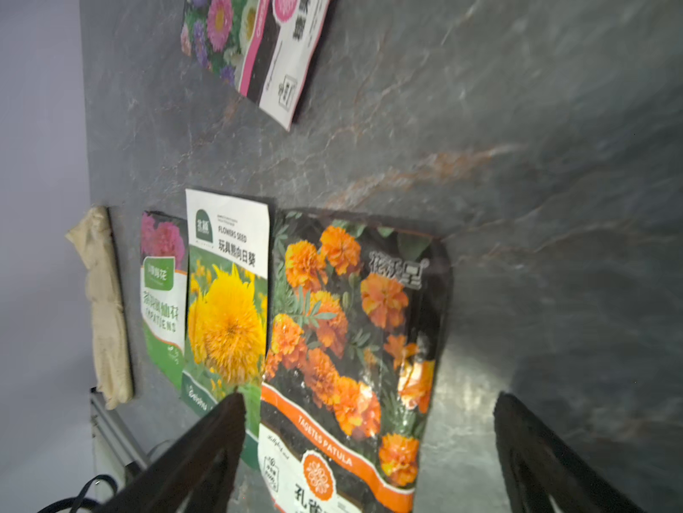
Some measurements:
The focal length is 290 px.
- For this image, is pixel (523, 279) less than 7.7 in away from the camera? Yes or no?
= Yes
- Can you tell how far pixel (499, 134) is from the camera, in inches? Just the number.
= 3.7
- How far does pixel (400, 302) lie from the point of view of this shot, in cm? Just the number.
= 11.7
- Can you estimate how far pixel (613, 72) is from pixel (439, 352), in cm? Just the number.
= 10.1
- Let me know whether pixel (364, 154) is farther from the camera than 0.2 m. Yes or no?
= No
